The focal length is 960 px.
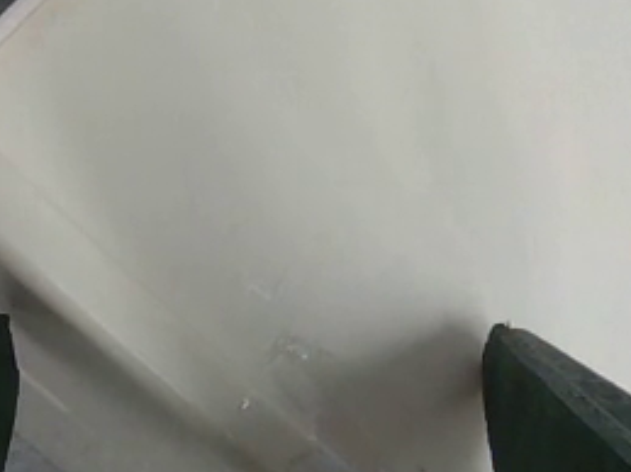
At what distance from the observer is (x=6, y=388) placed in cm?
14.1

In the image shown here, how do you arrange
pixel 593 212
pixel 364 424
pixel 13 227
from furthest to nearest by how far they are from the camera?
pixel 593 212 → pixel 364 424 → pixel 13 227

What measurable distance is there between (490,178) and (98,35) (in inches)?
2.67

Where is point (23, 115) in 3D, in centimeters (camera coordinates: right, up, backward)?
(-3.7, 1.5, -12.0)

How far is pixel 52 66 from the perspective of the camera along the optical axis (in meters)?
0.122

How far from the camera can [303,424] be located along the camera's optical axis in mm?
136

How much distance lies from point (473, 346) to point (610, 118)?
51mm

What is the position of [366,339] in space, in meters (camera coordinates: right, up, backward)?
(0.007, -0.015, -0.142)

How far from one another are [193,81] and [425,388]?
0.189ft

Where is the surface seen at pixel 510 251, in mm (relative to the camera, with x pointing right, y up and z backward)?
(32, -3, -158)

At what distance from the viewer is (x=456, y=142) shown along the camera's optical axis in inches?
6.09

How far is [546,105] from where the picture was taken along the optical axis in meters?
0.165

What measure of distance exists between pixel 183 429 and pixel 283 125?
1.80 inches

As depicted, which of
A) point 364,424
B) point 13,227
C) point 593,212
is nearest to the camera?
point 13,227

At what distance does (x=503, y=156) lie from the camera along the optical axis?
0.522 feet

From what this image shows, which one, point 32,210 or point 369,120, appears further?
point 369,120

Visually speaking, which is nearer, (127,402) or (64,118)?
(64,118)

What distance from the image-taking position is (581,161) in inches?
6.60

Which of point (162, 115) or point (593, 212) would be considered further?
point (593, 212)

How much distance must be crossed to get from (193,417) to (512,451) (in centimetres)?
4.4

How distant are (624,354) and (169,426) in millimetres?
81

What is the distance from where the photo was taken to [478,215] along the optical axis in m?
0.155

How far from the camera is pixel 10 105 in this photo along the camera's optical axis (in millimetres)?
119
